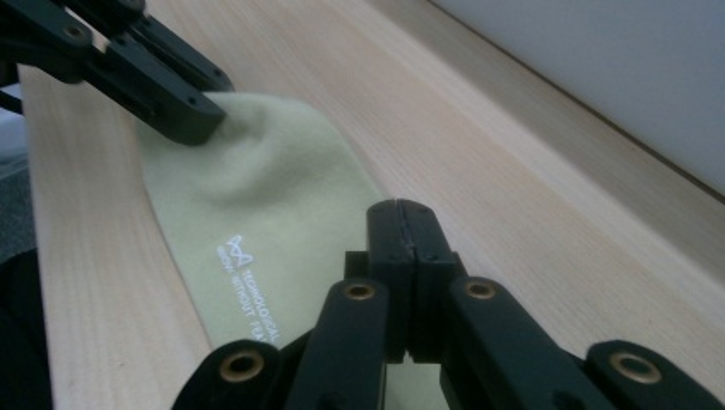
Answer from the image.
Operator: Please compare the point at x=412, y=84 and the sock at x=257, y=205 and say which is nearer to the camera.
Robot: The sock at x=257, y=205 is the nearer one.
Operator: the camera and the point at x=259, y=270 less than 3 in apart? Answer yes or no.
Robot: No
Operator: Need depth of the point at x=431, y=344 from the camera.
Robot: Roughly 74 mm.
